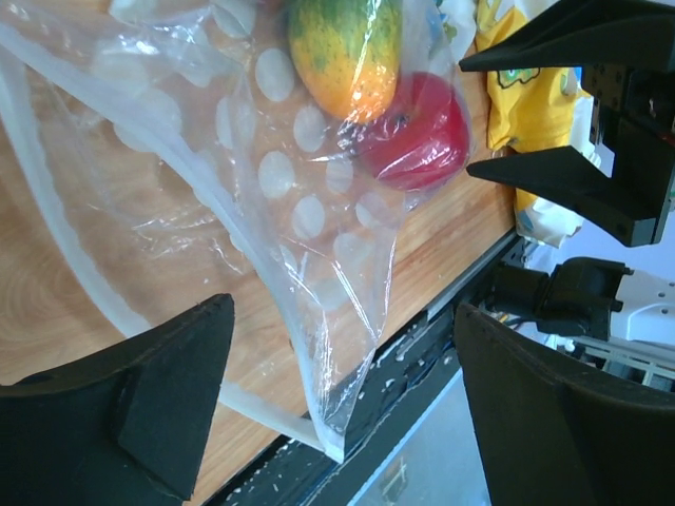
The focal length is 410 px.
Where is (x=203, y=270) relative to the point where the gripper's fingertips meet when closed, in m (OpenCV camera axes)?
(-0.079, -0.011, 0.084)

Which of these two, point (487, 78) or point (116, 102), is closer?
point (116, 102)

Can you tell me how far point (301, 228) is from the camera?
282 mm

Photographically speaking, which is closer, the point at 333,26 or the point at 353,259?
the point at 333,26

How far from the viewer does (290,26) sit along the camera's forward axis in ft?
0.735

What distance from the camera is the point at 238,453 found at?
0.912 feet

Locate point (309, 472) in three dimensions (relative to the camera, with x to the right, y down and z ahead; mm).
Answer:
(-29, 179, 339)

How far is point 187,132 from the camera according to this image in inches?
8.31

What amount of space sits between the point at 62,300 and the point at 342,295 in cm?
19.2

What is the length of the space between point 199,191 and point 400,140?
16.1cm

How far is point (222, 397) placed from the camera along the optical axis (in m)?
0.248

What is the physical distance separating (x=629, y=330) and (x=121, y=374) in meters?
0.480

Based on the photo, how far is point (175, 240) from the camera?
21.8 centimetres

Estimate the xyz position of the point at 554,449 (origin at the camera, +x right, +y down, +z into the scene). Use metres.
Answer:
(0.039, 0.036, 0.075)

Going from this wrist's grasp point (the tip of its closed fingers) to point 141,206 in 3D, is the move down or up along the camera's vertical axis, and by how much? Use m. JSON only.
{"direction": "up", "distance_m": 0.043}

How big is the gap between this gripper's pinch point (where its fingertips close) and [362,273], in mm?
193

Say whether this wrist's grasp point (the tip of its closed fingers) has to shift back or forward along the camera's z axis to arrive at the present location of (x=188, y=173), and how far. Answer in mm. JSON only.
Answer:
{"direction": "back", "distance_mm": 25}

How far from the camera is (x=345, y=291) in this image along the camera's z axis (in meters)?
0.329

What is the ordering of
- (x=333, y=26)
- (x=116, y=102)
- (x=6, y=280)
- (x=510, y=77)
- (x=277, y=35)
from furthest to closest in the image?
(x=510, y=77)
(x=277, y=35)
(x=333, y=26)
(x=6, y=280)
(x=116, y=102)

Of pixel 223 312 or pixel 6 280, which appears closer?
pixel 223 312

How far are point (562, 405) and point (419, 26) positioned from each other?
0.997 feet

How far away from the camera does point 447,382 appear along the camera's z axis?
0.500 metres

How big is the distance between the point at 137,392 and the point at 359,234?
10.19 inches

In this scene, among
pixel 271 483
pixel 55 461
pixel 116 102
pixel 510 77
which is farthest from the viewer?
pixel 510 77

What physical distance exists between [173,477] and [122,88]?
0.167m

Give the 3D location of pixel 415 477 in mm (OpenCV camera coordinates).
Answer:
(84, 259, 481)

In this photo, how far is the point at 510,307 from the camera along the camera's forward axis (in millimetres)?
511
